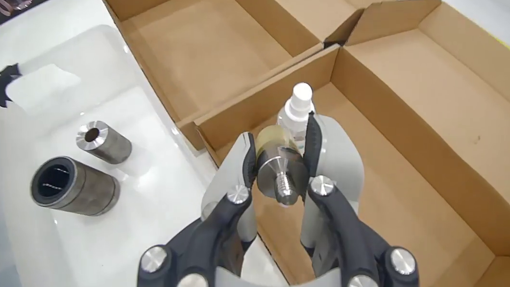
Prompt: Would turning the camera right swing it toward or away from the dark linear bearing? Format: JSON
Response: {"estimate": "away from"}

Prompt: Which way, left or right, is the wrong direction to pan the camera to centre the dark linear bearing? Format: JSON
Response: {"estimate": "right"}

